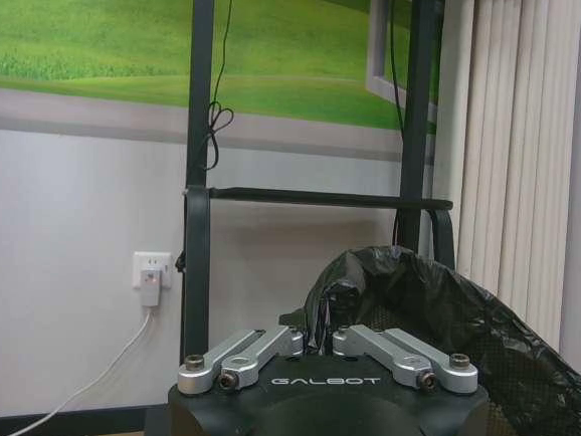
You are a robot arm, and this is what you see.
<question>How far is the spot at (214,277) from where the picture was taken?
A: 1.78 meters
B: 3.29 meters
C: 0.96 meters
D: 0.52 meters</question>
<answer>C</answer>
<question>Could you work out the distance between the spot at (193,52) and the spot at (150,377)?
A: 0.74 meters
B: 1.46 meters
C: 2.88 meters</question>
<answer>A</answer>
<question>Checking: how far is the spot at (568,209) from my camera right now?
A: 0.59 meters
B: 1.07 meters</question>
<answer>B</answer>
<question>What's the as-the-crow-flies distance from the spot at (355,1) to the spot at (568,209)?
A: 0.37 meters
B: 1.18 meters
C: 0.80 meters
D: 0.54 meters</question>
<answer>C</answer>
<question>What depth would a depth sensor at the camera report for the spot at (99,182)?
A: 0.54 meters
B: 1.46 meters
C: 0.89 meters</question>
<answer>C</answer>
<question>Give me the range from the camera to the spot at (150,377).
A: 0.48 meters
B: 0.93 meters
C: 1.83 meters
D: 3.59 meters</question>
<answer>B</answer>
